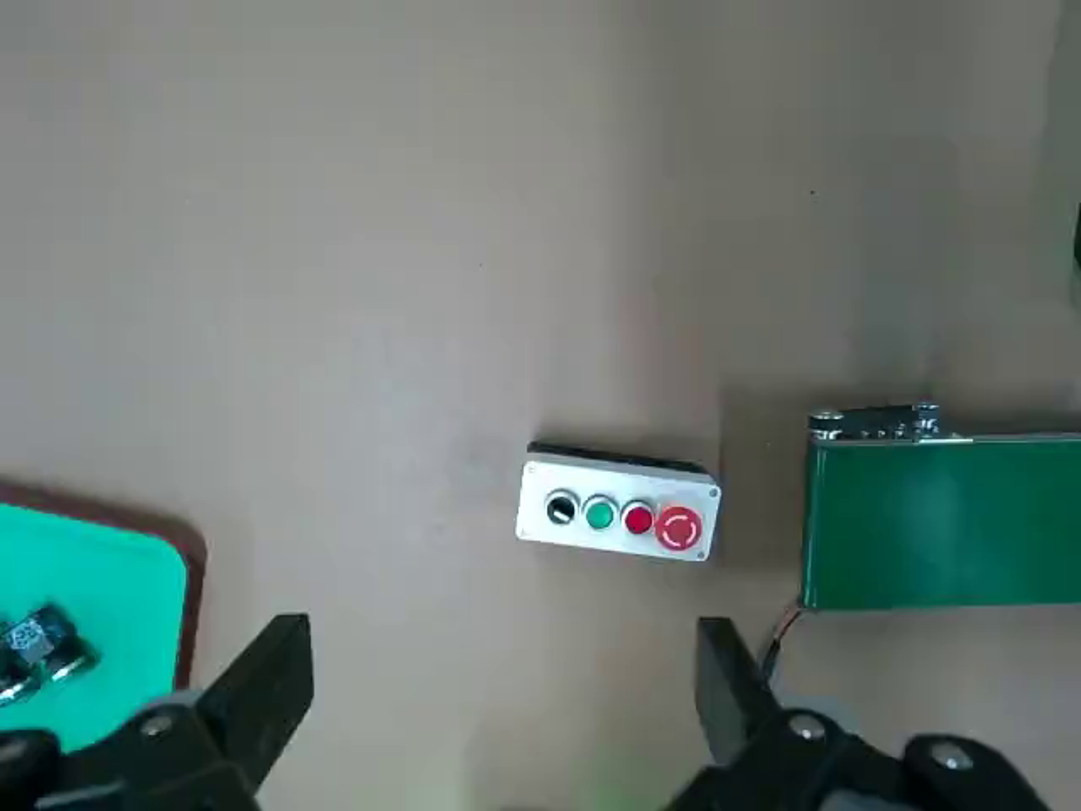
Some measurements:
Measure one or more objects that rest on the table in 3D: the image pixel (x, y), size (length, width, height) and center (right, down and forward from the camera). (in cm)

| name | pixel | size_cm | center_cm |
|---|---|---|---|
| push button control box | [652, 507] | [16.9, 7.7, 8.9] | [6.7, 8.1, 58.4] |

